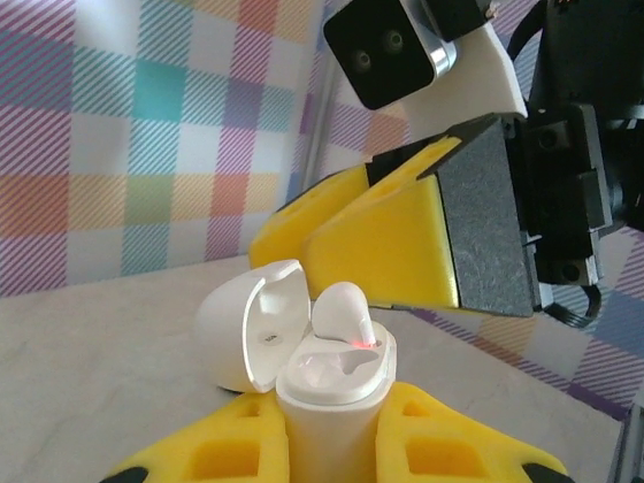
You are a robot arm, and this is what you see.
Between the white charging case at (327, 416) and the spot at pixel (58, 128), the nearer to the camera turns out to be the white charging case at (327, 416).
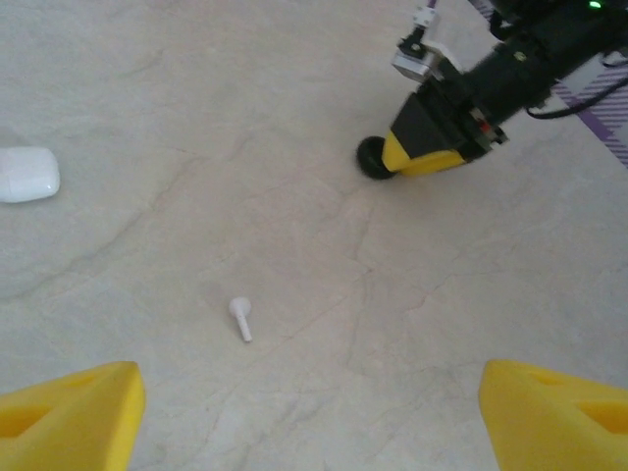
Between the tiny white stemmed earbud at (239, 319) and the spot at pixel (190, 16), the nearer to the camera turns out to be the tiny white stemmed earbud at (239, 319).
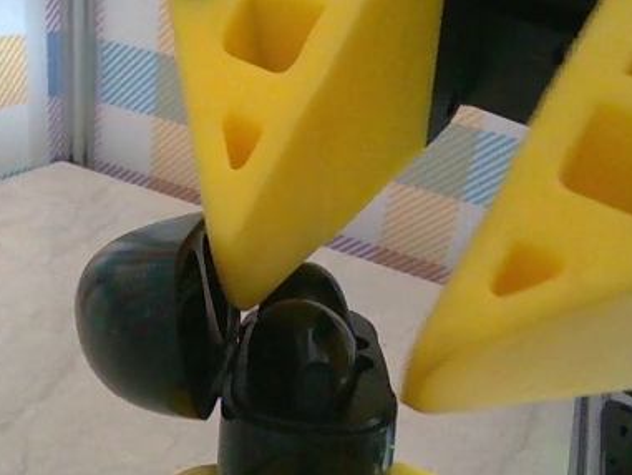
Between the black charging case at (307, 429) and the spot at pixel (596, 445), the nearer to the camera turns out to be the black charging case at (307, 429).
